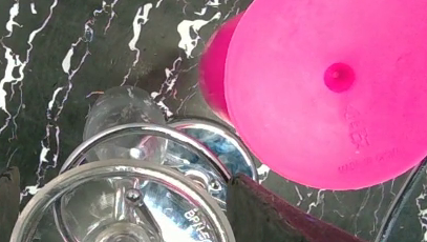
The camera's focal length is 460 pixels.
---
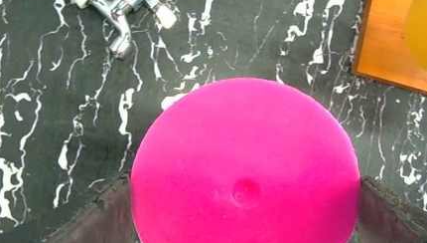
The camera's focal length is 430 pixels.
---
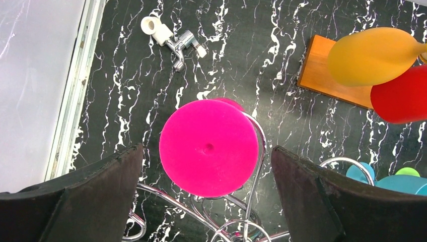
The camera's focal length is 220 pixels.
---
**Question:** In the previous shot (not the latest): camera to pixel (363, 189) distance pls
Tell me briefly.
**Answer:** 13.4 cm from the camera.

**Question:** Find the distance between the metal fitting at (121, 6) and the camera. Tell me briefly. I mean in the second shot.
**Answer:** Depth: 47.3 cm.

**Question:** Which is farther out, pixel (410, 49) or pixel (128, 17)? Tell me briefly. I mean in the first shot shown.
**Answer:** That's pixel (128, 17).

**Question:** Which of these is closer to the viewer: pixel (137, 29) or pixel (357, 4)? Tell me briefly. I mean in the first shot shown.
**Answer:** Pixel (357, 4), by the look of it.

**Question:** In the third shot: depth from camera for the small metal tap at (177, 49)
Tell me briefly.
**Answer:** Maybe 47.1 cm.

